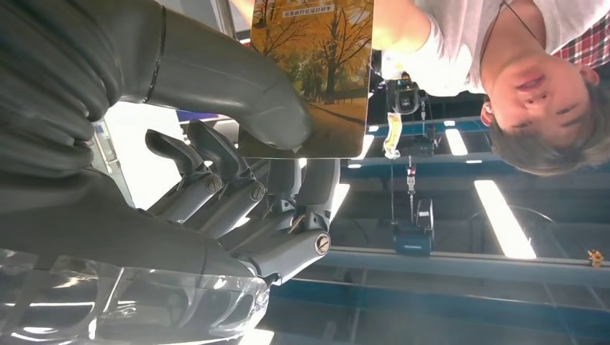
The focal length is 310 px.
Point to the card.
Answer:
[317, 80]

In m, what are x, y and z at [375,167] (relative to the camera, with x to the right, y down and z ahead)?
(0.834, -0.112, 3.666)

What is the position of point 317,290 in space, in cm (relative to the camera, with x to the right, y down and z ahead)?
(9.8, 85.6, 231.8)

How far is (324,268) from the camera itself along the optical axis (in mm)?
2573

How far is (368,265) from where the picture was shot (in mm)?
2413

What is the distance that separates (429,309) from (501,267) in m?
0.57

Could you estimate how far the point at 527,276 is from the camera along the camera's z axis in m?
2.06

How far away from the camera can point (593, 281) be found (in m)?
1.92

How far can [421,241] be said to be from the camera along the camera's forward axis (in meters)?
2.23

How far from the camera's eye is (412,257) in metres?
2.29

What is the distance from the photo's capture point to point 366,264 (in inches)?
95.17

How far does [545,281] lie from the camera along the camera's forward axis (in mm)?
2023
